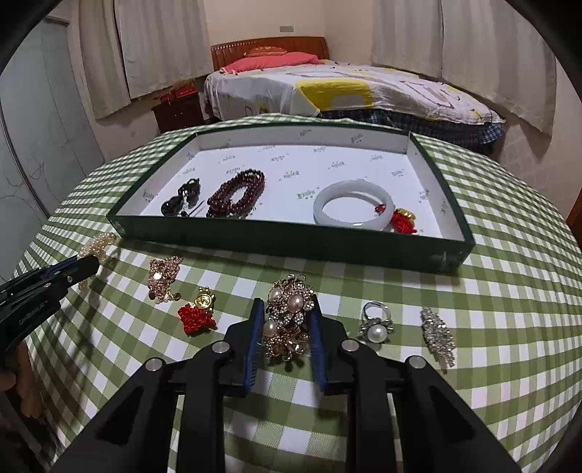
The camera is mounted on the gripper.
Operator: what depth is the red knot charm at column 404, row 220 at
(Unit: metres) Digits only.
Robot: 0.162
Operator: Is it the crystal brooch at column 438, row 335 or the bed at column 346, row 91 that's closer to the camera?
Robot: crystal brooch
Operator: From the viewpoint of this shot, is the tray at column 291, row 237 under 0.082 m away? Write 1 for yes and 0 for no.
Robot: 0
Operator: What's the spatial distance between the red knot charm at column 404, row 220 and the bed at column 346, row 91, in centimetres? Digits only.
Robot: 47.6
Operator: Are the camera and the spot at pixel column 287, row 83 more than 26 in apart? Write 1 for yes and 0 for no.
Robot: 0
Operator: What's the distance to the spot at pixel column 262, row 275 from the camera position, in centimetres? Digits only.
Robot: 15.7
